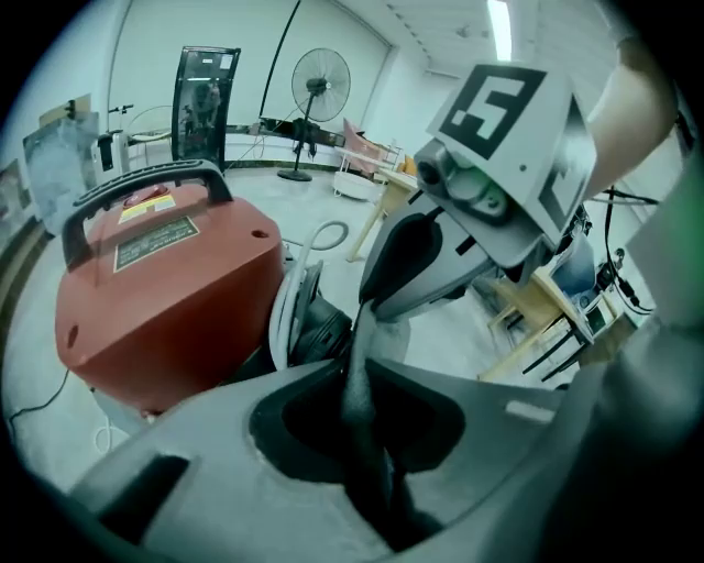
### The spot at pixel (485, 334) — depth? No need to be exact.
Approximately 31 in.

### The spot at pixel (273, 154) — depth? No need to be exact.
Approximately 69 in.

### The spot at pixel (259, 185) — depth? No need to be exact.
Approximately 51 in.

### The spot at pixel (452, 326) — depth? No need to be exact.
Approximately 30 in.

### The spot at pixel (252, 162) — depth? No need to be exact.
Approximately 64 in.

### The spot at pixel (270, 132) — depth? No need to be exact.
Approximately 63 in.

